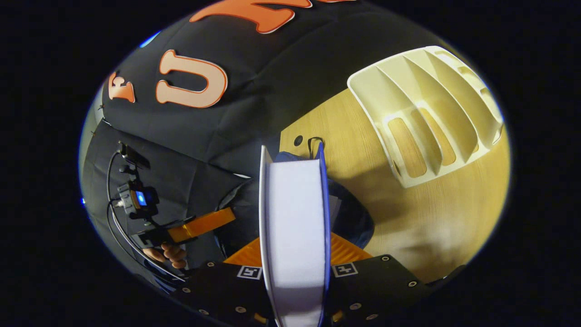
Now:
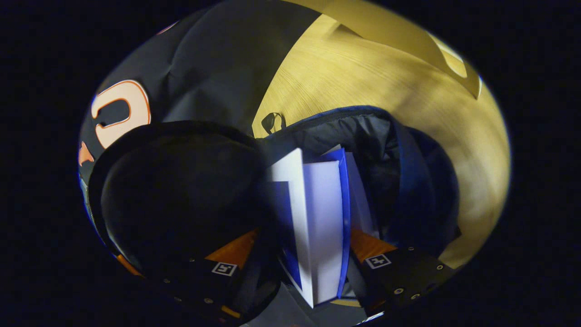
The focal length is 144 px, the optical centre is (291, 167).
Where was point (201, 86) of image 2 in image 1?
[268, 96]
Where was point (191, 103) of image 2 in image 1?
[254, 106]
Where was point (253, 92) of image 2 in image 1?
[300, 114]
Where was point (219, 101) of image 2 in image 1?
[274, 112]
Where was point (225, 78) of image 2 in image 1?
[286, 97]
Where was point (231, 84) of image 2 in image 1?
[288, 104]
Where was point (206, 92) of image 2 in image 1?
[269, 102]
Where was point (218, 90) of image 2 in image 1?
[278, 104]
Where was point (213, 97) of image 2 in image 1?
[272, 108]
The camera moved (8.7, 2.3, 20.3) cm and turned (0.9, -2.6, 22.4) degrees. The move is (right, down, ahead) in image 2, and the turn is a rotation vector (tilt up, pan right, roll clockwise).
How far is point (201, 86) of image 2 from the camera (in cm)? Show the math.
Same point in image 1: (268, 96)
Lens distortion: too large to triangulate
Depth ≈ 30.1 cm
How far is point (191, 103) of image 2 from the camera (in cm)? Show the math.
Same point in image 1: (254, 106)
Lens distortion: too large to triangulate
Depth ≈ 31.4 cm
